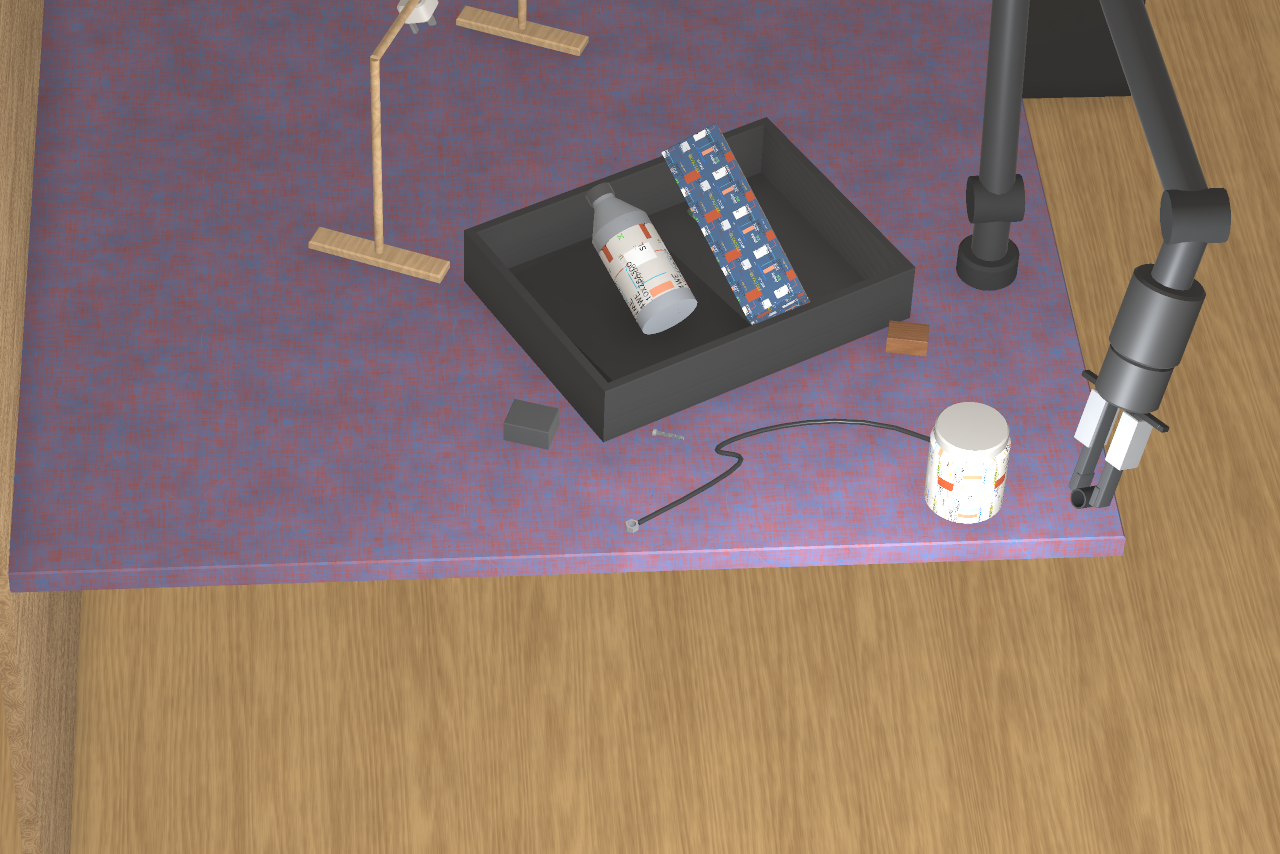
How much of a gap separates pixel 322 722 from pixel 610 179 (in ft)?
2.932

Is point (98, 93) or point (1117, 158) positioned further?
point (1117, 158)

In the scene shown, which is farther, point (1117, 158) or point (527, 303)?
point (1117, 158)

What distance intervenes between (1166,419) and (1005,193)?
109.9 cm

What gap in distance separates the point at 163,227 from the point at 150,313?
0.145 meters

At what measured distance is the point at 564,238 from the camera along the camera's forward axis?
13.942 ft

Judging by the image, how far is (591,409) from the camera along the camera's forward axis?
4033mm

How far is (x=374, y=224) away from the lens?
13.783ft

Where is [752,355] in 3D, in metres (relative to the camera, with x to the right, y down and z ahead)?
(0.122, -0.078, 4.084)

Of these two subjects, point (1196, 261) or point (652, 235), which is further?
point (652, 235)

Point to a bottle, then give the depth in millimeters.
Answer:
(639,262), 4080 millimeters

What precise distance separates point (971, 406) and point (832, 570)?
3.396ft

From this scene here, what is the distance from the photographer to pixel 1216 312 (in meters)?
5.337

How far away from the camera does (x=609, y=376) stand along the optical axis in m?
4.069

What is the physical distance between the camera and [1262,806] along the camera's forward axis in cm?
467.6

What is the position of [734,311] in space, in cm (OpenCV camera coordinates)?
(10.4, -12.7, 415.0)

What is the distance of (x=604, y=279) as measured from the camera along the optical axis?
4.182 meters

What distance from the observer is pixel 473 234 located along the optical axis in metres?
4.161
